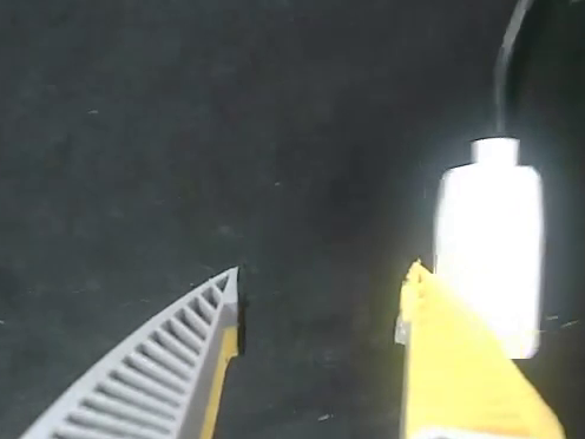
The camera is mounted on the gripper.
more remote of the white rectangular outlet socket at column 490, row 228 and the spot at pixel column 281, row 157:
The spot at pixel column 281, row 157
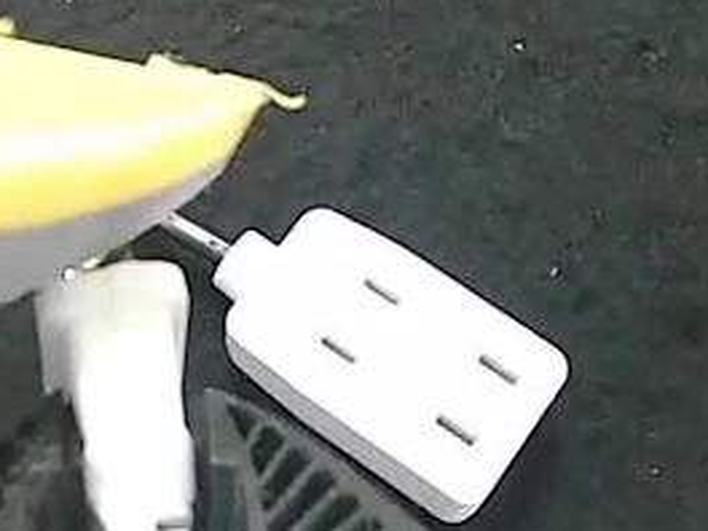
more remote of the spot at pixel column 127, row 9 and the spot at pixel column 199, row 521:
The spot at pixel column 127, row 9
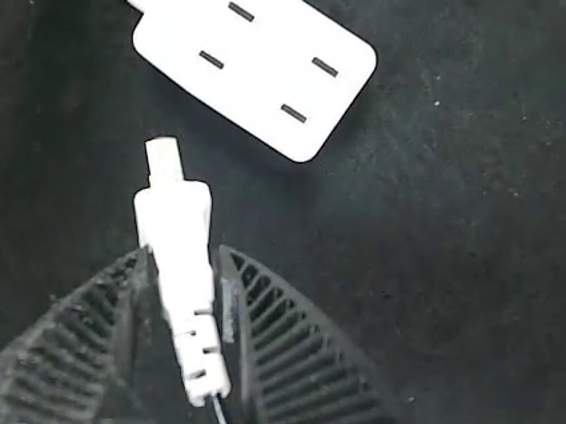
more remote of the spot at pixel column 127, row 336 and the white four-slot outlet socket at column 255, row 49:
The white four-slot outlet socket at column 255, row 49
